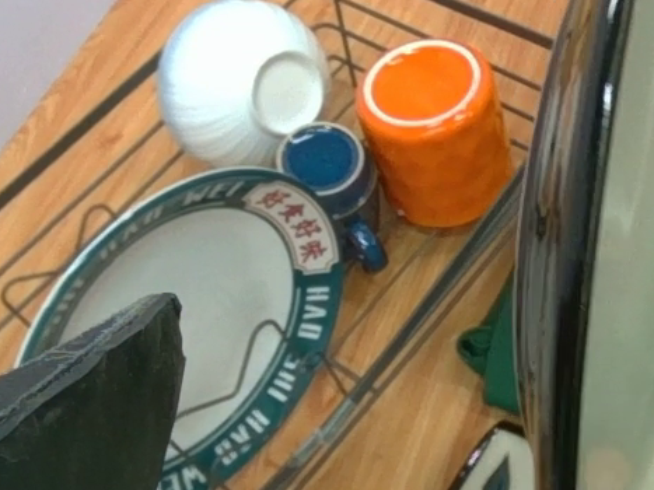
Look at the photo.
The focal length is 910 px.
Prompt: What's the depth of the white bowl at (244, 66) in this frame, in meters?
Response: Around 0.570 meters

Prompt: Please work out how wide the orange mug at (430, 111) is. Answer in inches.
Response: Around 3.2 inches

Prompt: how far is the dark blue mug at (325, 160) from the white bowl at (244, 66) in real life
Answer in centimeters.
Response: Around 9.3 centimeters

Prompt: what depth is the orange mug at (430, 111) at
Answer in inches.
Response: Around 20.5 inches

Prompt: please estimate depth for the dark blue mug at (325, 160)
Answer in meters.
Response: Around 0.527 meters

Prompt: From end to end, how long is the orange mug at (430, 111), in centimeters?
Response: Around 11.6 centimeters

